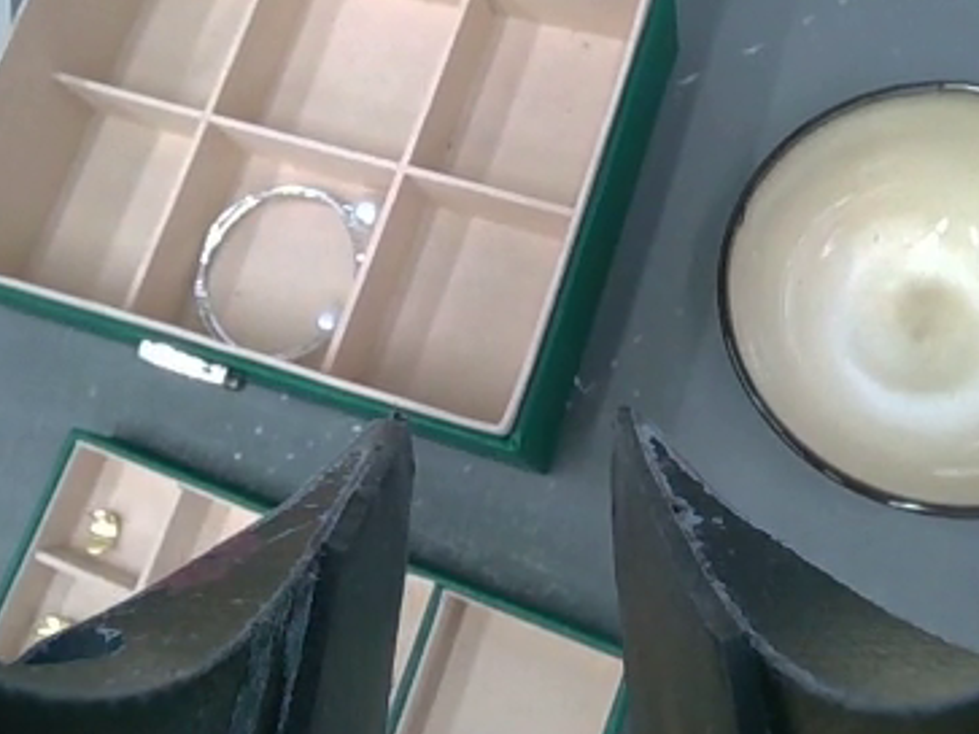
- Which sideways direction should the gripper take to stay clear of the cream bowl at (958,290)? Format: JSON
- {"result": "left"}
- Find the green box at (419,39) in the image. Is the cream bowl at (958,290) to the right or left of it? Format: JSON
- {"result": "right"}
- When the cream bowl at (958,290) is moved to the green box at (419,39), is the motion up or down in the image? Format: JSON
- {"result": "up"}
